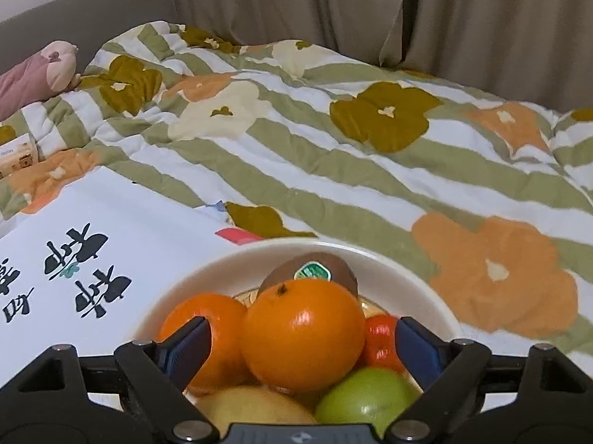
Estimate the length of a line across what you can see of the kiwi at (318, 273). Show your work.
Actual span ~ 5.1 cm
Opposite edges: (271, 271), (355, 275)
Span in pixels = sqrt((355 - 271)**2 + (275 - 271)**2) = 84 px
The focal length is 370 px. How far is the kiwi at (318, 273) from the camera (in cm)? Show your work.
Distance = focal length * actual span / span in pixels = 370 * 5.1 / 84 = 22.5 cm
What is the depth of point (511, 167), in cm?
59.2
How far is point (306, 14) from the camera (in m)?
1.10
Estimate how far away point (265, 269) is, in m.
0.25
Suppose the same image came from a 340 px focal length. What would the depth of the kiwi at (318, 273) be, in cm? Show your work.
Distance = focal length * actual span / span in pixels = 340 * 5.1 / 84 = 20.6 cm
